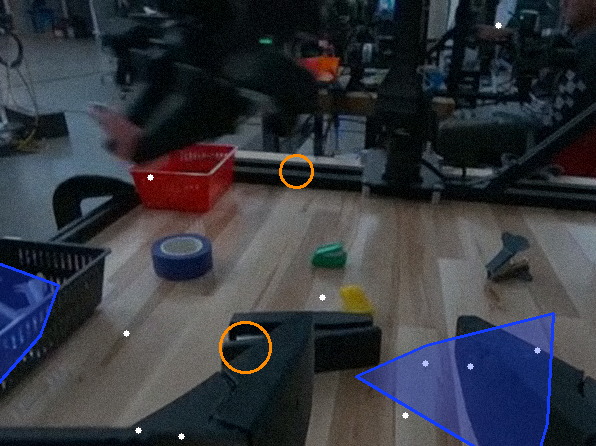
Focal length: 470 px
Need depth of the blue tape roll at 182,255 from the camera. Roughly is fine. 48 centimetres.
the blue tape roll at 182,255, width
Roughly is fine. 6 centimetres.
